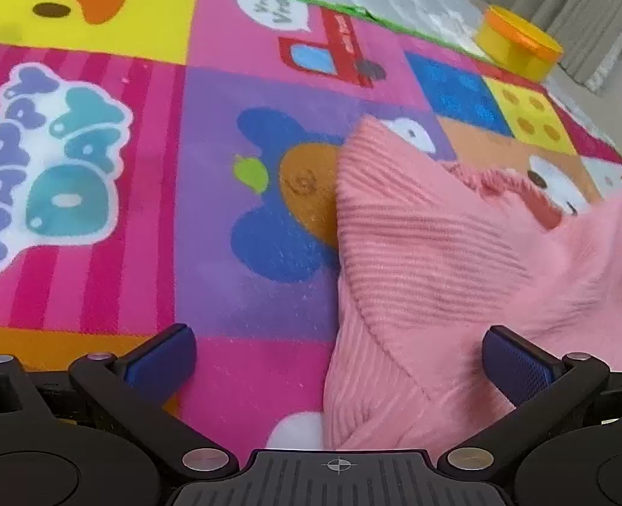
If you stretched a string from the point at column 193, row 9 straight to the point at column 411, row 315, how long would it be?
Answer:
31.3 centimeters.
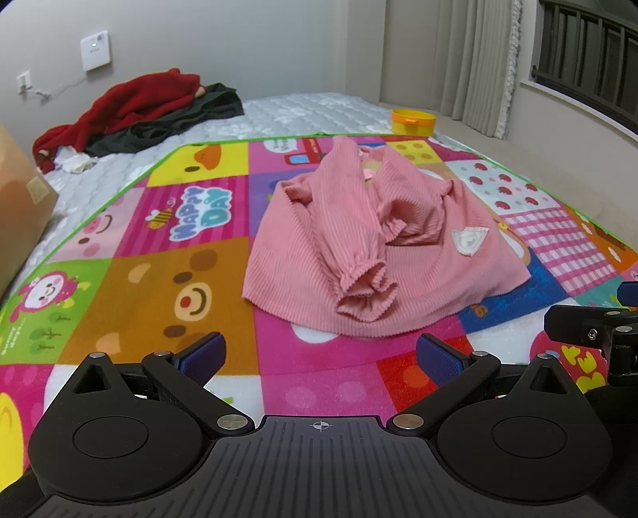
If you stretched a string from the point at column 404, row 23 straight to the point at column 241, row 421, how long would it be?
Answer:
199.2 centimeters.
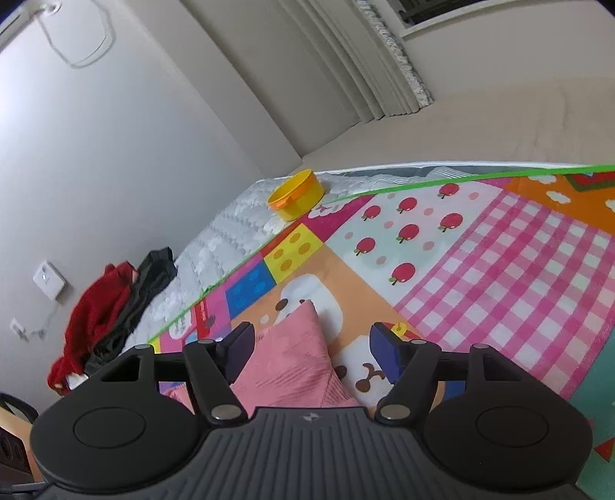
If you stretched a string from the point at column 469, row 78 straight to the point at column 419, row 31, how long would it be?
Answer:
34.5 centimeters.
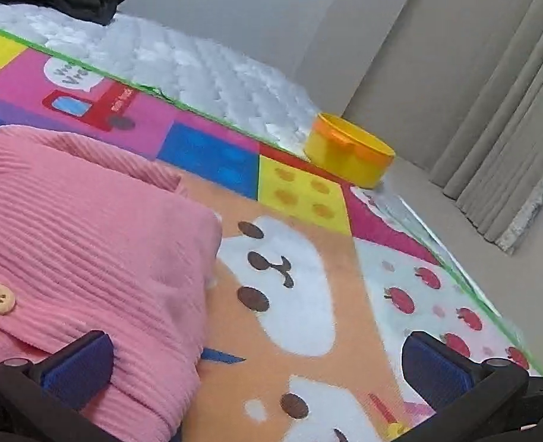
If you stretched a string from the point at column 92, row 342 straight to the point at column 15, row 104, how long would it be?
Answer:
32.6 centimeters.
